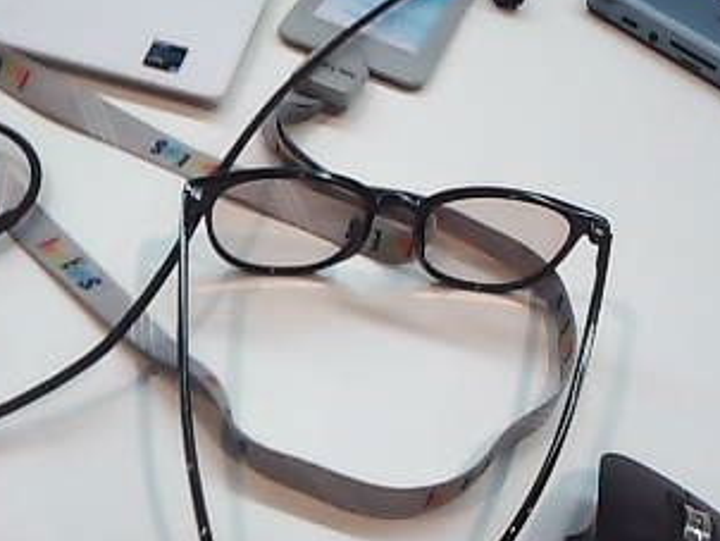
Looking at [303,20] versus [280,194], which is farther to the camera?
[303,20]

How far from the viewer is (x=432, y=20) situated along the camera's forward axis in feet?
1.57

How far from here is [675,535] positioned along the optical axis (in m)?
0.29

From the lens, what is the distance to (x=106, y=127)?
15.63 inches

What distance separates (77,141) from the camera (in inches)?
15.46

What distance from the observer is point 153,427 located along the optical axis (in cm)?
32.0

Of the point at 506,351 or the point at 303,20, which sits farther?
the point at 303,20

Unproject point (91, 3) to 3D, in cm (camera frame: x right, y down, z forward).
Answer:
(-10.9, -10.9, 43.6)

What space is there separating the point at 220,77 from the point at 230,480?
0.571 feet

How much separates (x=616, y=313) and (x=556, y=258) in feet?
0.11

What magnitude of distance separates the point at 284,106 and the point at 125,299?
10.9 centimetres

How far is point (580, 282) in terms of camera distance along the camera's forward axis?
39.3 centimetres

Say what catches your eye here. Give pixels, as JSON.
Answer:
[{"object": "glasses", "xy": [387, 237]}]

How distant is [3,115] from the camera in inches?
15.54

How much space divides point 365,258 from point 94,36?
14.4cm

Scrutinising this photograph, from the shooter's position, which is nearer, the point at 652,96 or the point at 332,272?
the point at 332,272

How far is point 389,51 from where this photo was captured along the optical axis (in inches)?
18.04

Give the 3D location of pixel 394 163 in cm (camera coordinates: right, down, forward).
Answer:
(1.3, -4.2, 41.8)
